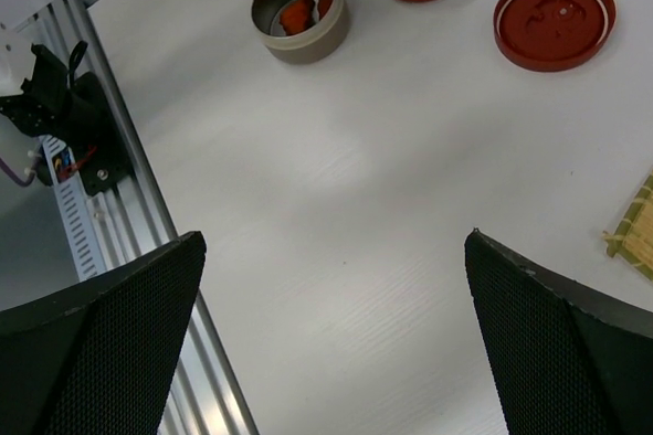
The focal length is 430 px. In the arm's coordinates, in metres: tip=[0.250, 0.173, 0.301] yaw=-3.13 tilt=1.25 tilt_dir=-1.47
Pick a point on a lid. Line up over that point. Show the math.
Lid: pixel (555, 17)
Where the gripper would land: (413, 307)
Error right in the image ≈ 0.170 m
Error up in the image ≈ 0.292 m
Image right, in the arm's axes = (cos(yaw), sin(yaw)) = (cos(-3.13), sin(-3.13)) = (-1.000, -0.012)
Image up, in the arm's axes = (-sin(yaw), cos(yaw)) = (0.012, -1.000)
Move = error right · image right + error up · image up = 0.170 · (-1.000, -0.012) + 0.292 · (0.012, -1.000) = (-0.166, -0.294) m
Target = tip + move = (0.250, 0.173) + (-0.166, -0.294) = (0.084, -0.121) m
Distance to move = √((-0.166)² + (-0.294)²) = 0.338 m
Lined up to begin with (within 0.02 m)? 0.338 ≥ 0.02, so no
